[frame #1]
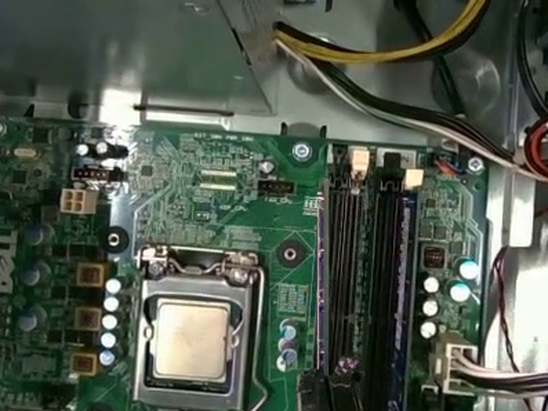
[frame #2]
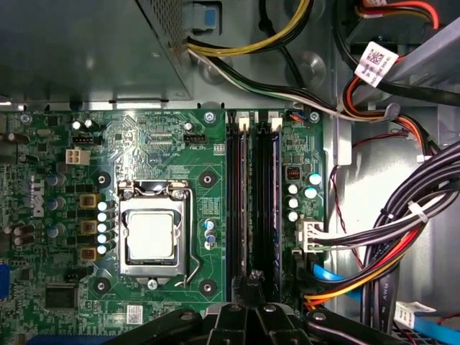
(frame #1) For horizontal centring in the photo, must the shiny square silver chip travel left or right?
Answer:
right
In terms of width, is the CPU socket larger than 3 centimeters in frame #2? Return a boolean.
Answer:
true
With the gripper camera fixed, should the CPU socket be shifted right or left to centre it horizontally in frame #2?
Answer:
right
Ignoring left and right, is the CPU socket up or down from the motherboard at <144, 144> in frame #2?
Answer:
down
